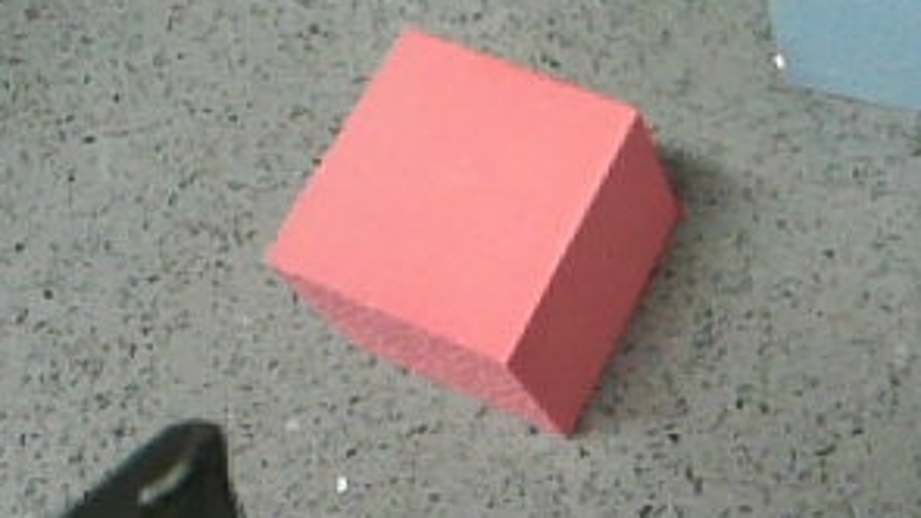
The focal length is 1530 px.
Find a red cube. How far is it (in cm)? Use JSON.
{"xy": [485, 213], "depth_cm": 32.2}
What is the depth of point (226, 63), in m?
0.421
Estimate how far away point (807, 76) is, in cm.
38.3
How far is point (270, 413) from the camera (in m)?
0.373
